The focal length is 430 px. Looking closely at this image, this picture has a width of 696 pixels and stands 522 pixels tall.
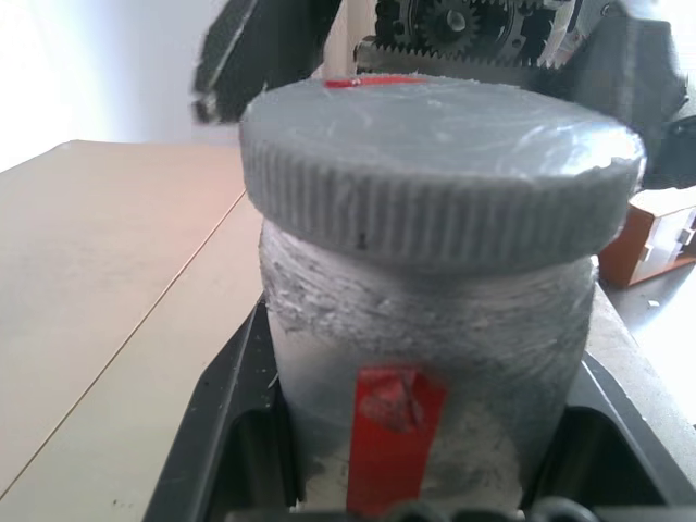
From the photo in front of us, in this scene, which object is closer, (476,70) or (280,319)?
(280,319)

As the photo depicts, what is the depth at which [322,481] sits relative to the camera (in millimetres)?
63

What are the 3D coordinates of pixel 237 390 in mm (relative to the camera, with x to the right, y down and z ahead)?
(-16, 18, 61)

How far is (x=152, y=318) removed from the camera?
0.335m

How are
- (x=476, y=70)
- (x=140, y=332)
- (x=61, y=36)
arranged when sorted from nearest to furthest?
(x=476, y=70) < (x=140, y=332) < (x=61, y=36)

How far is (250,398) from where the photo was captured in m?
0.060

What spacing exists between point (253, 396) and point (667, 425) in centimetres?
27.7

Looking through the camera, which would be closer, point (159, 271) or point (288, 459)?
point (288, 459)

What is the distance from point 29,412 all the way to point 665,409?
379mm

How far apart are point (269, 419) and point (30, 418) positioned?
0.273 meters

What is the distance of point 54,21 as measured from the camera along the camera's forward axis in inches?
28.95

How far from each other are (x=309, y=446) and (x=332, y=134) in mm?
44

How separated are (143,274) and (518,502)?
38.3 cm

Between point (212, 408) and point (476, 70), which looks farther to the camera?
point (476, 70)

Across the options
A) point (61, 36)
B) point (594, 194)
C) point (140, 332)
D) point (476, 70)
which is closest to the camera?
point (594, 194)

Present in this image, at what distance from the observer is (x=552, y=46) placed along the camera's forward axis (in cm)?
10.8

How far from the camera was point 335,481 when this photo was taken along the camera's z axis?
0.062 metres

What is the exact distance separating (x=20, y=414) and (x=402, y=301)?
0.298 meters

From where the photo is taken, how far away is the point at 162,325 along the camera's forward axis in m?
0.328

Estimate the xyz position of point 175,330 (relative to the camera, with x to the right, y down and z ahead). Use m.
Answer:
(-0.131, 0.051, 0.325)

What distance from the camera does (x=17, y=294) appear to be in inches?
13.93

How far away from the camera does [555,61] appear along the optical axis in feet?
0.359

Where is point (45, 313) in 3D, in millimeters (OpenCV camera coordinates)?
(-238, 40, 333)
